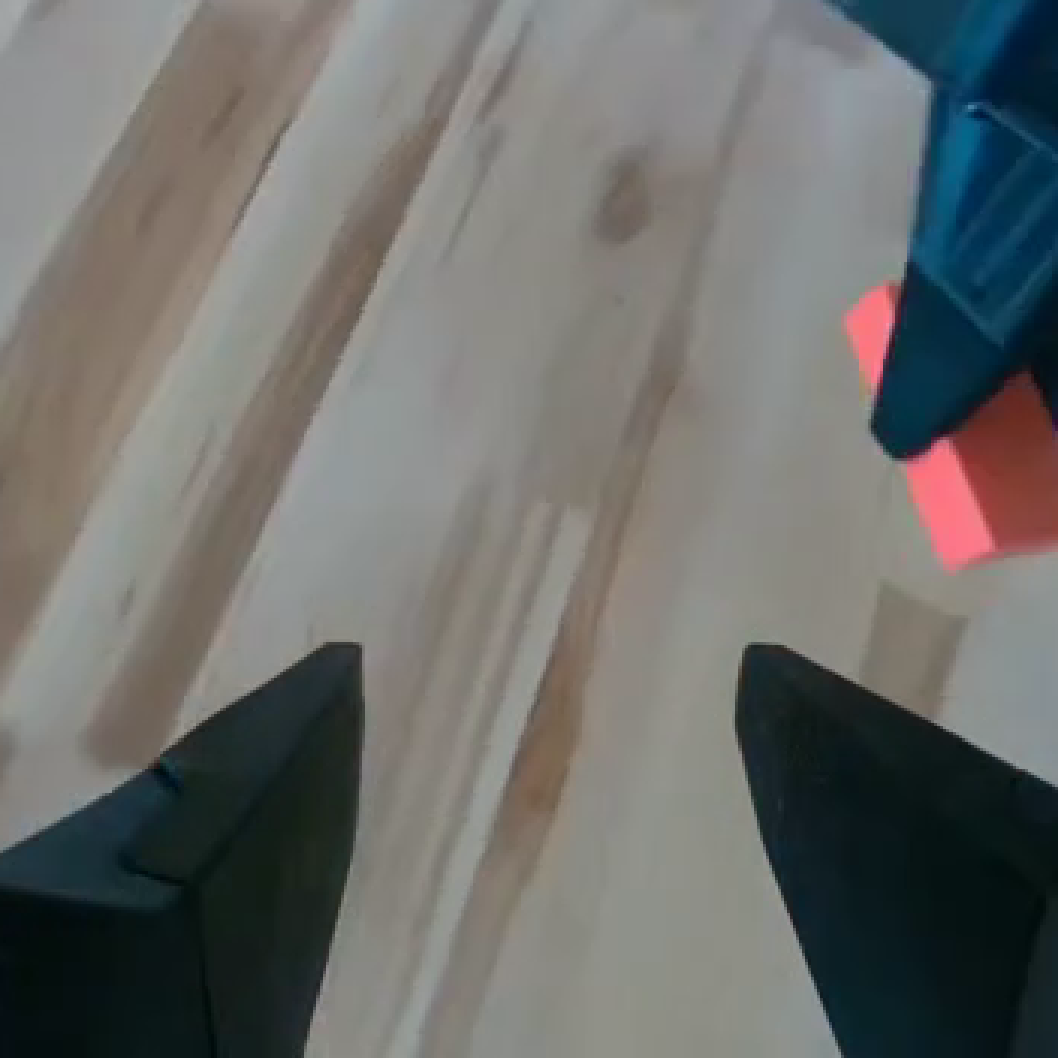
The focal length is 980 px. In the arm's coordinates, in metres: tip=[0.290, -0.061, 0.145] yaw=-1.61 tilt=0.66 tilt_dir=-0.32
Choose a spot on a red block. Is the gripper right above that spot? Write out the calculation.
Red block: at (999, 489)
Where the gripper would land: (387, 761)
Offset right in the image: about 0.108 m
Offset up in the image: about 0.049 m
Image right, in the arm's axes = (cos(yaw), sin(yaw)) = (cos(-1.61), sin(-1.61)) = (-0.039, -0.999)
Image up, in the arm's axes = (-sin(yaw), cos(yaw)) = (0.999, -0.039)
Move = offset right * image right + offset up * image up = 0.108 * (-0.039, -0.999) + 0.049 * (0.999, -0.039) = (0.045, -0.110) m
Goal = tip + move = (0.290, -0.061) + (0.045, -0.110) = (0.335, -0.171) m
Length of the move = sqrt(0.045^2 + (-0.110)^2) = 0.119 m
Lined up (within 0.02 m)? 0.119 >= 0.02, so no
